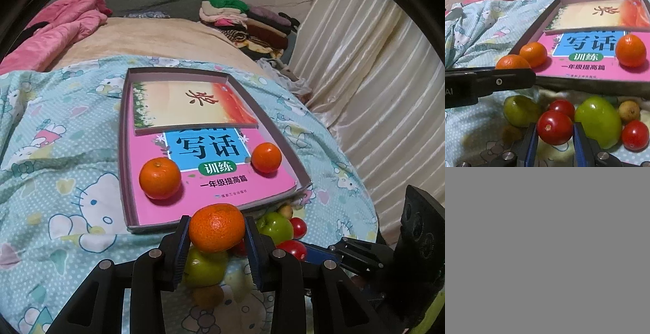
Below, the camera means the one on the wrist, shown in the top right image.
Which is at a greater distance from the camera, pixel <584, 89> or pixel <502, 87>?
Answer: That would be pixel <584, 89>.
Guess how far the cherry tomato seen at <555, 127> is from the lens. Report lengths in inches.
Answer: 4.1 inches.
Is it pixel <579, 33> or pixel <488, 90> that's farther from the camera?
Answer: Farther: pixel <579, 33>
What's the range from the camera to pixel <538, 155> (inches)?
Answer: It's about 6.0 inches away.
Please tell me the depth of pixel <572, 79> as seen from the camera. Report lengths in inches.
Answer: Approximately 6.1 inches.
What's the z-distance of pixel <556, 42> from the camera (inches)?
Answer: Roughly 10.4 inches from the viewpoint.
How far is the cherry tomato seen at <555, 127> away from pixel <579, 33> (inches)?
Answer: Best guess: 8.0 inches.
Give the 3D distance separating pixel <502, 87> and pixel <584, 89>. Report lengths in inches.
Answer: I get 3.5 inches.
